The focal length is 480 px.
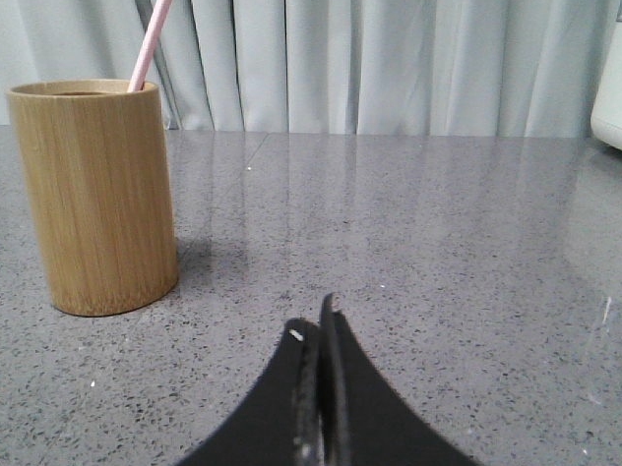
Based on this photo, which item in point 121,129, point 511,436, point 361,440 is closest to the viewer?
point 361,440

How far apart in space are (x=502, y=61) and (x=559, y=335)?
541mm

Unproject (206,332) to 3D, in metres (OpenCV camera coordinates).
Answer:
(-0.060, 0.057, 0.280)

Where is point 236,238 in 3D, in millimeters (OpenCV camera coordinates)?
(-62, 4, 400)

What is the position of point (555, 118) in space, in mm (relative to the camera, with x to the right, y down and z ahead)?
(365, -172, 729)

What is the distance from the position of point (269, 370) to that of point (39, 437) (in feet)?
0.57

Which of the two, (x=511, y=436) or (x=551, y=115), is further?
(x=551, y=115)

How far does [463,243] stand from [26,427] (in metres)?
0.32

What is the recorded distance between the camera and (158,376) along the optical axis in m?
0.25

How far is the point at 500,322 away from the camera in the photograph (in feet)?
0.96

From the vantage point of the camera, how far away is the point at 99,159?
258 mm

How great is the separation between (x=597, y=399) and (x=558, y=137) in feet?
1.98

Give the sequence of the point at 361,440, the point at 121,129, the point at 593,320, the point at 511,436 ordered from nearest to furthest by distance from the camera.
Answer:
the point at 361,440, the point at 511,436, the point at 121,129, the point at 593,320

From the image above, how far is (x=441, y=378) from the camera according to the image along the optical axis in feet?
0.81

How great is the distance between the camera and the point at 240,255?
14.64 inches

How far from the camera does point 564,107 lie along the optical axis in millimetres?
722

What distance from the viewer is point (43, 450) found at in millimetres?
205

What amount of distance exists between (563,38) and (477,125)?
15.8cm

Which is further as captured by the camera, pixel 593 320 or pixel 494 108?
pixel 494 108

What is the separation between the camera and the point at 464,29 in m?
0.69

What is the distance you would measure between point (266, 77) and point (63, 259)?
1.716ft

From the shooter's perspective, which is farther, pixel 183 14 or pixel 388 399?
pixel 183 14

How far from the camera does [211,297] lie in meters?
0.32
